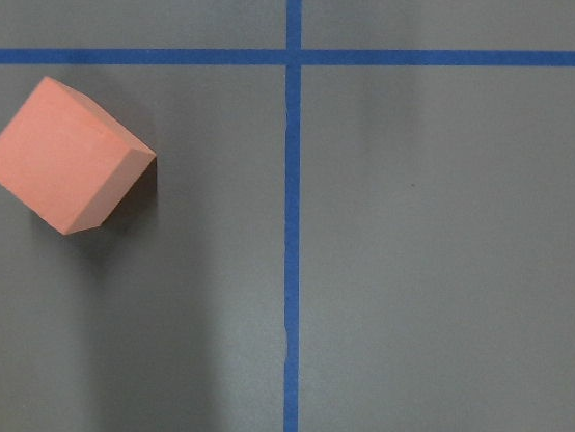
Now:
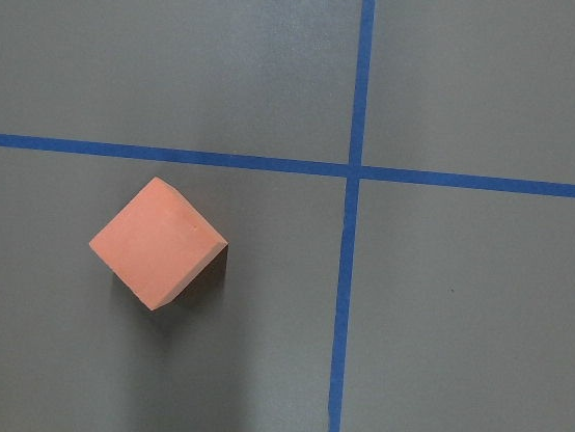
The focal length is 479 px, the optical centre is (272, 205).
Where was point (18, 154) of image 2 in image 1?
out of view
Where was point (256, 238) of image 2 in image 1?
[188, 145]
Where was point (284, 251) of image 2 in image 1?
[222, 158]
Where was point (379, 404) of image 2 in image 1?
[340, 314]
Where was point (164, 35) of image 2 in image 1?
out of view
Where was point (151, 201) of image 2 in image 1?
[42, 106]
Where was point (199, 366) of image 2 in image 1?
[140, 293]
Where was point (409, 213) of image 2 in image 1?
[360, 101]
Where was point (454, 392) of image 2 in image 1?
[419, 293]
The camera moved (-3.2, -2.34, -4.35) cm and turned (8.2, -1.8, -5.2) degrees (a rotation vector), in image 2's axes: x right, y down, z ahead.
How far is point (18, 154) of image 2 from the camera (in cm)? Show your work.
In image 1: out of view, so can't triangulate
Estimated depth ≈ 37.5 cm
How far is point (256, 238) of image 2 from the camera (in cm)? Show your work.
In image 1: (188, 145)
Lens distortion: small
With the camera's turn undone = (188, 145) rotated by (-8.2, 1.8, 5.2) degrees = (207, 207)
Shift in x = 207 - 256 = -49 px
Pixels from centre = 207 - 272 = -65 px
Depth = (focal length · move right - pixels from centre · move ahead) / shift = (479 · (-3.2) - (-65) · (-4.35)) / (-49) = (-1532.8 - 282.75) / (-49) = -1815.55 / (-49) = 37.1 cm
